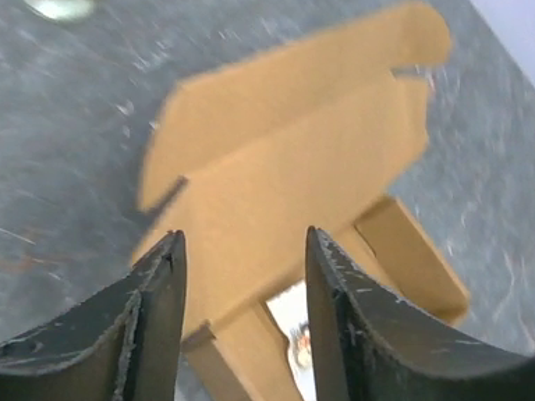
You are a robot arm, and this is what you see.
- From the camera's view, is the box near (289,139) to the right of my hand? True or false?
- true
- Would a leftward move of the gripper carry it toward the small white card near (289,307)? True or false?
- false
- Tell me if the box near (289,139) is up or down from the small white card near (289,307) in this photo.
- up
